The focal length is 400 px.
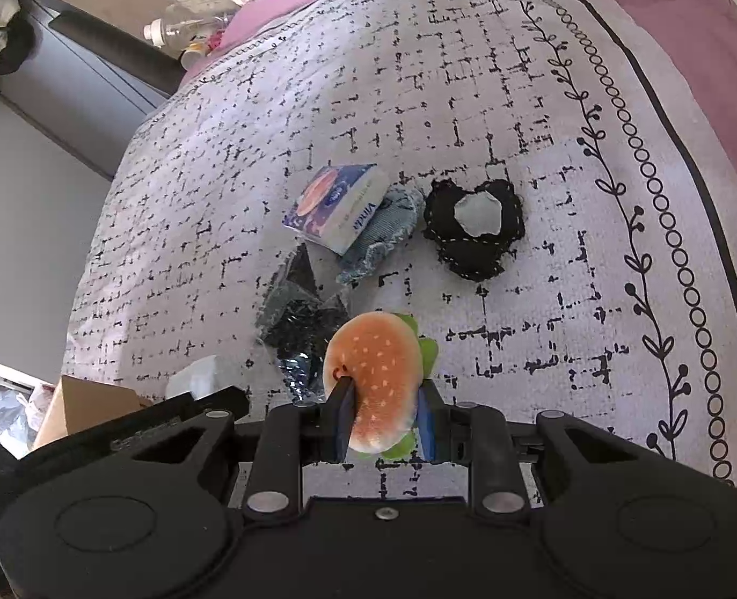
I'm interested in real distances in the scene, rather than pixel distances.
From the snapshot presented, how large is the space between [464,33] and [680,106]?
197 mm

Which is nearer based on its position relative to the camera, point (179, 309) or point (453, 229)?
point (453, 229)

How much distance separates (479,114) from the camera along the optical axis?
0.247 meters

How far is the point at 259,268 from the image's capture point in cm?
29.3

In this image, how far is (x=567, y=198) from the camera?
0.199 metres

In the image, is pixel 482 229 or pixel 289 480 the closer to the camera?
pixel 289 480

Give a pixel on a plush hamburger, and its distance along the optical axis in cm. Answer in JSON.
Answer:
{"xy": [378, 377], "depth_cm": 13.8}

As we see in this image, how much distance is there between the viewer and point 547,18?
0.256 metres

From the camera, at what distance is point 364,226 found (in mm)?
221

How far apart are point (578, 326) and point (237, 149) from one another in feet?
1.214

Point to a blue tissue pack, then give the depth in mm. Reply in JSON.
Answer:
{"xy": [338, 207], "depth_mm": 212}

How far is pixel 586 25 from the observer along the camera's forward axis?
233mm

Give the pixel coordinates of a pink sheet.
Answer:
[724,44]

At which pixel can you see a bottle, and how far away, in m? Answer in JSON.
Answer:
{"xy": [172, 30], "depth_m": 0.648}

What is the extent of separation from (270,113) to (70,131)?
1466mm

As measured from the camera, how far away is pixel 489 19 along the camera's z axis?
0.288 metres

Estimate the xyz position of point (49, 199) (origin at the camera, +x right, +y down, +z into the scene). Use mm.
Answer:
(-1291, -389, 1192)

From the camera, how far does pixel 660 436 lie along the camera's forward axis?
13.8 cm

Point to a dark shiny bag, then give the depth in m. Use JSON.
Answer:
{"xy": [300, 323], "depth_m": 0.214}

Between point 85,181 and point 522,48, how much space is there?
177.3 cm

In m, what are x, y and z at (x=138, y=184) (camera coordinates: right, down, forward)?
(-0.352, -0.172, 0.519)

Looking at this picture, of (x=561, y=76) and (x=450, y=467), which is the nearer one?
(x=450, y=467)
